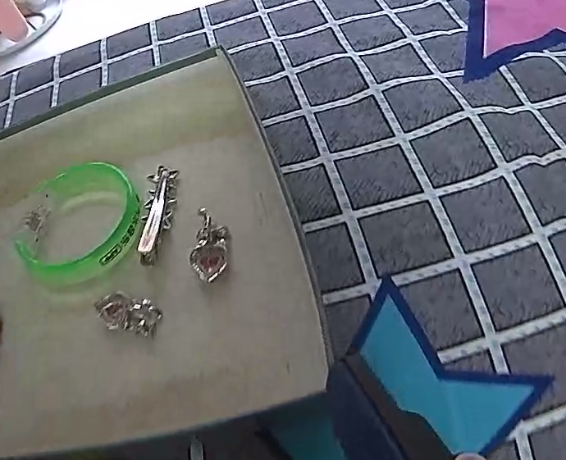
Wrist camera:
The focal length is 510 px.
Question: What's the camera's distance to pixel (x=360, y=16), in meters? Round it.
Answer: 0.33 m

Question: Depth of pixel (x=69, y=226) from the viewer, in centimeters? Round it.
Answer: 27 cm

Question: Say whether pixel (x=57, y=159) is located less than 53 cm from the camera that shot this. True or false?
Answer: True

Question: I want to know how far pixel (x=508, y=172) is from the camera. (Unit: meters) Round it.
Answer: 0.24 m

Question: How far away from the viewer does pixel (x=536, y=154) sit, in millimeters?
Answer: 244 mm

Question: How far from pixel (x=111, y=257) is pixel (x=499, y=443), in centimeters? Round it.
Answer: 20 cm

